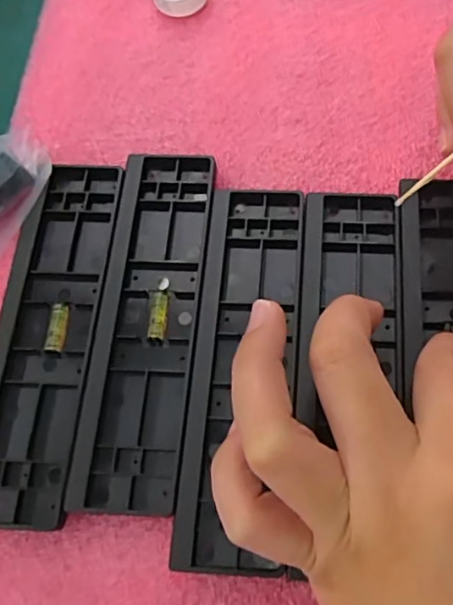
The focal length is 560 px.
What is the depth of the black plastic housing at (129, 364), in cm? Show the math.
Opposite edges: (164, 156), (117, 512)
Real size ≈ 15.5 cm
Size in pixels = √((164 - 117)² + (512 - 156)²) = 359 px
Distance = focal length × real size / size in pixels = 560 × 15.5 / 359 = 24.2 cm
